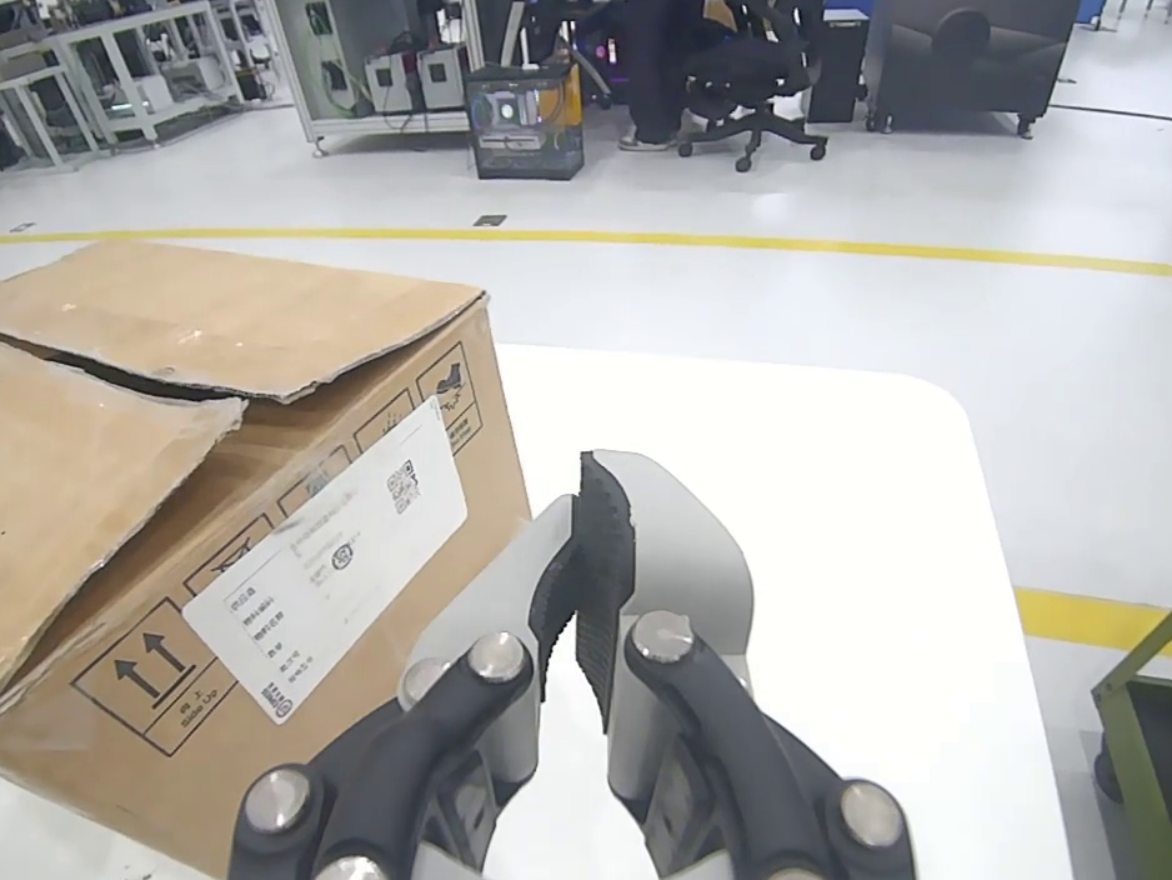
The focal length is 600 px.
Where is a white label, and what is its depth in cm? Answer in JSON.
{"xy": [327, 565], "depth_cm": 22.9}
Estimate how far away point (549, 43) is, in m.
2.696
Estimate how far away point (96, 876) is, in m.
0.262
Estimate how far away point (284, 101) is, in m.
4.321
